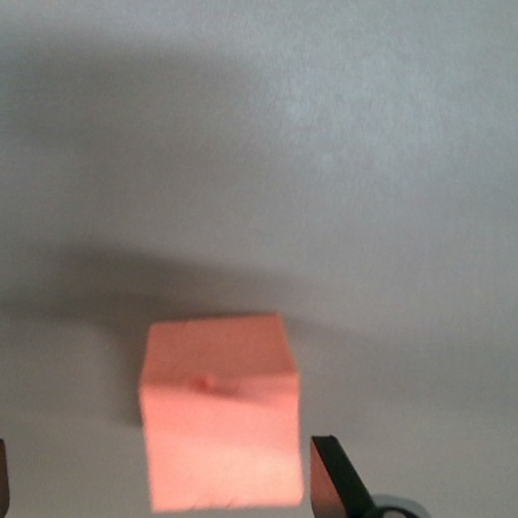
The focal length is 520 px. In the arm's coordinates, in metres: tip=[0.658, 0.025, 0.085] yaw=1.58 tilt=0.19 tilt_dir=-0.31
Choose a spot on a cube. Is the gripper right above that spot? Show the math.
Cube: at (221, 429)
Spot straight below the gripper: (170, 385)
Offset right in the image ~ 0.020 m
Offset up in the image ~ -0.017 m
Image right, in the arm's axes = (cos(yaw), sin(yaw)) = (cos(1.58), sin(1.58)) = (-0.009, 1.000)
Image up, in the arm's axes = (-sin(yaw), cos(yaw)) = (-1.000, -0.009)
Move = offset right * image right + offset up * image up = 0.020 * (-0.009, 1.000) + (-0.017) * (-1.000, -0.009) = (0.017, 0.020) m
Target = tip + move = (0.658, 0.025) + (0.017, 0.020) = (0.675, 0.045) m
Distance to move = sqrt(0.017**2 + 0.020**2) = 0.026 m
Lined up (within 0.02 m)? 0.026 >= 0.02, so no
